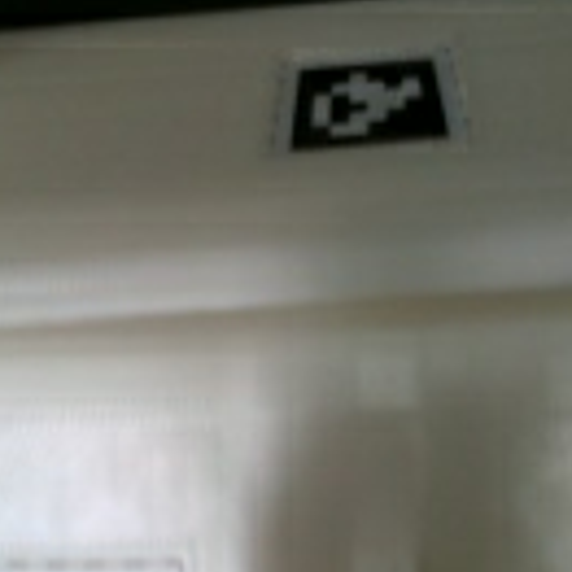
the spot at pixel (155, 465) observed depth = 7.3 centimeters
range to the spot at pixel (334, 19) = 11.5 centimeters
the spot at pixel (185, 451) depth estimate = 7.2 centimeters
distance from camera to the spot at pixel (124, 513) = 7.4 centimeters
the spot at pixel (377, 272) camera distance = 6.5 centimeters
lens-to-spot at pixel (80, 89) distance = 9.0 centimeters
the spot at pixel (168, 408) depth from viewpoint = 7.1 centimeters
